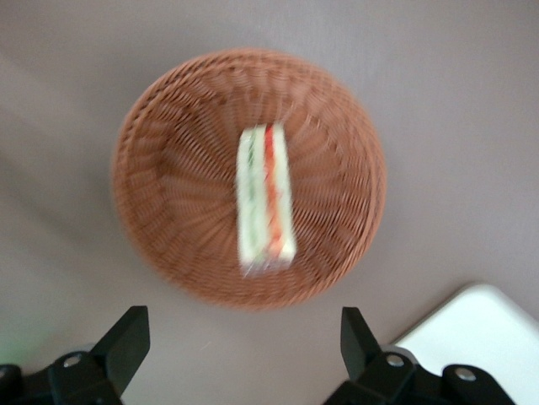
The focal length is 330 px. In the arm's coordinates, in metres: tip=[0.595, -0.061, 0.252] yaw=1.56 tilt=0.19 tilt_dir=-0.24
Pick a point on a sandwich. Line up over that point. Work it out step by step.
Sandwich: pixel (265, 203)
Where the gripper would land: (264, 205)
Offset right in the image ≈ 0.001 m
Offset up in the image ≈ 0.001 m
Image right, in the arm's axes = (cos(yaw), sin(yaw)) = (cos(1.56), sin(1.56)) = (0.011, 1.000)
Image up, in the arm's axes = (-sin(yaw), cos(yaw)) = (-1.000, 0.011)
Move = offset right × image right + offset up × image up = 0.001 × (0.011, 1.000) + 0.001 × (-1.000, 0.011) = (-0.001, 0.001) m
New position = tip + move = (0.595, -0.061) + (-0.001, 0.001) = (0.594, -0.060) m
Distance to move = √((-0.001)² + 0.001²) = 0.001 m
Lined up to begin with (within 0.02 m)? 0.001 < 0.02, so yes
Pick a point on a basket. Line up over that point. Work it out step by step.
Basket: pixel (168, 169)
Where the gripper would land: (264, 205)
Offset right in the image ≈ -0.118 m
Offset up in the image ≈ 0.014 m
Image right, in the arm's axes = (cos(yaw), sin(yaw)) = (cos(1.56), sin(1.56)) = (0.011, 1.000)
Image up, in the arm's axes = (-sin(yaw), cos(yaw)) = (-1.000, 0.011)
Move = offset right × image right + offset up × image up = -0.118 × (0.011, 1.000) + 0.014 × (-1.000, 0.011) = (-0.015, -0.118) m
New position = tip + move = (0.595, -0.061) + (-0.015, -0.118) = (0.580, -0.179) m
Distance to move = √((-0.015)² + (-0.118)²) = 0.119 m
Lined up to begin with (within 0.02 m)? 0.119 ≥ 0.02, so no
